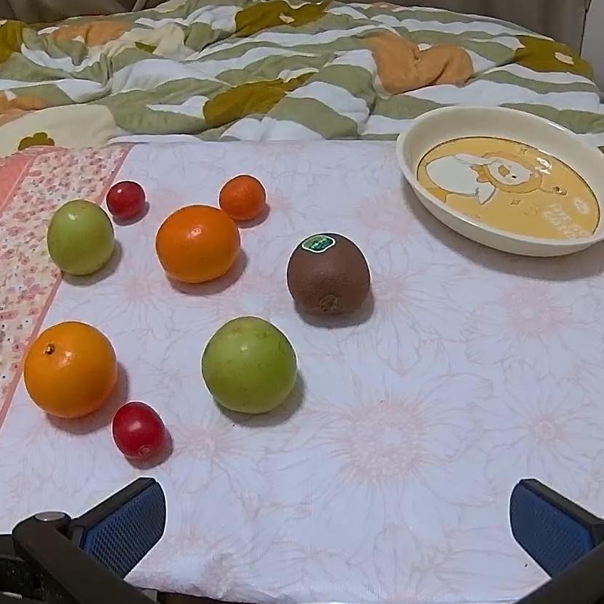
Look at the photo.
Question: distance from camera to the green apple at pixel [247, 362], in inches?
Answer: roughly 11.2 in

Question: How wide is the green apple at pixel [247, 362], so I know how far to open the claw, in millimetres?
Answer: roughly 52 mm

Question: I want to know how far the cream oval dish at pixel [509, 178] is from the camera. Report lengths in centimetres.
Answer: roughly 44.2 cm

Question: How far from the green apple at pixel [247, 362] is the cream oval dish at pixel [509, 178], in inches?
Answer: roughly 11.8 in

